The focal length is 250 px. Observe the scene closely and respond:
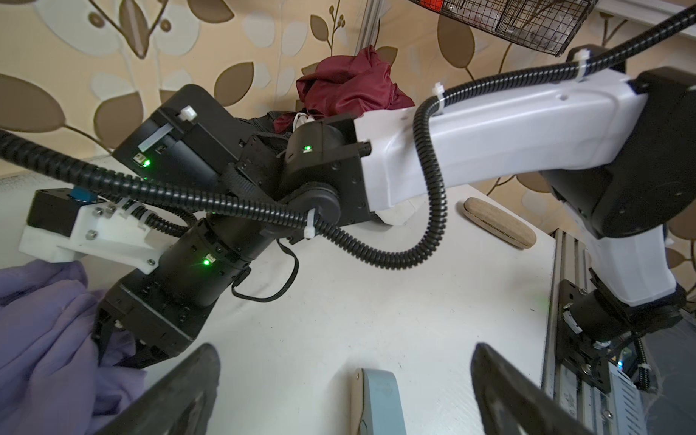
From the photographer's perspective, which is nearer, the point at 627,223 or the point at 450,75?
the point at 627,223

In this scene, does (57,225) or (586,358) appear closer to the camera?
(57,225)

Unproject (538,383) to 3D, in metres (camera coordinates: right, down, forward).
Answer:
(0.260, 0.212, 0.350)

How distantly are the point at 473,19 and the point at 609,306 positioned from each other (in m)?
0.562

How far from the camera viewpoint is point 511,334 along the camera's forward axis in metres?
0.393

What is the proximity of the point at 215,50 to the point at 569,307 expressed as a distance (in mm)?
776

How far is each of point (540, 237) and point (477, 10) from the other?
19.55 inches

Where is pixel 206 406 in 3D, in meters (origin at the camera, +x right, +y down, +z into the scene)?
(-0.048, 0.060, 0.086)

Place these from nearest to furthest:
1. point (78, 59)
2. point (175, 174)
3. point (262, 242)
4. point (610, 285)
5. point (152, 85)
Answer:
1. point (175, 174)
2. point (262, 242)
3. point (610, 285)
4. point (78, 59)
5. point (152, 85)

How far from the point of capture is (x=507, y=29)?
1.662 ft

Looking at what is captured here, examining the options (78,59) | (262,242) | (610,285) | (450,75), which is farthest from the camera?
(450,75)

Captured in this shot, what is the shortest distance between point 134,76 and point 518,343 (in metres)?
0.727

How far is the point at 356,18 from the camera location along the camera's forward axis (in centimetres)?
71.7

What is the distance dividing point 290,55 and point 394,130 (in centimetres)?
57.7

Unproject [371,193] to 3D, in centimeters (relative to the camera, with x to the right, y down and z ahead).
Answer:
(1.6, -1.5, 17.3)

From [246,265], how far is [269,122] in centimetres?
43.5

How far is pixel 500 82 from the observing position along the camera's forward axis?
16.8 centimetres

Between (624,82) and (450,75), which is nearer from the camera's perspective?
(624,82)

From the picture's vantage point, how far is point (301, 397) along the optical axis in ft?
0.872

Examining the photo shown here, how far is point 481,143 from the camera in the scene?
0.550 ft

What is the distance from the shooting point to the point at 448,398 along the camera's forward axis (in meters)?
0.304

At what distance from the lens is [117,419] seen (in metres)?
0.061

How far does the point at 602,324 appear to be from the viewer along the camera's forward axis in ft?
1.275
